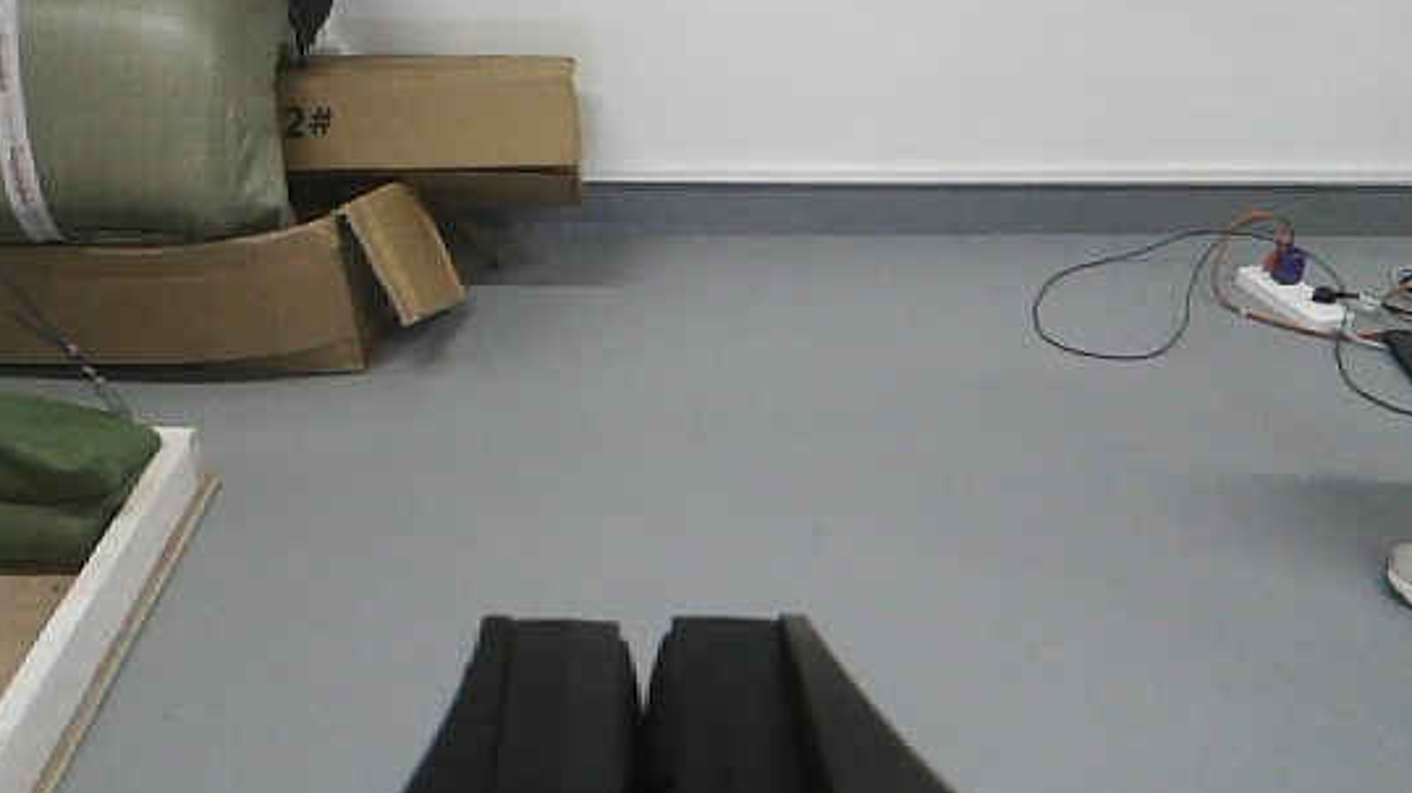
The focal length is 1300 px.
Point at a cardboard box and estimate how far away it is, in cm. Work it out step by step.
Location: (472, 129)
Edges: (428, 199), (430, 57)
Span in the image = √((430 − 428)² + (199 − 57)²) = 142 px
Real span ≈ 25.1 cm
Distance = focal length × real span ÷ span in the image = 1300 × 25.1 ÷ 142 = 229.8 cm
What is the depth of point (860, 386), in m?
2.01
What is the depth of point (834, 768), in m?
0.10
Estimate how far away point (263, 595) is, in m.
1.57
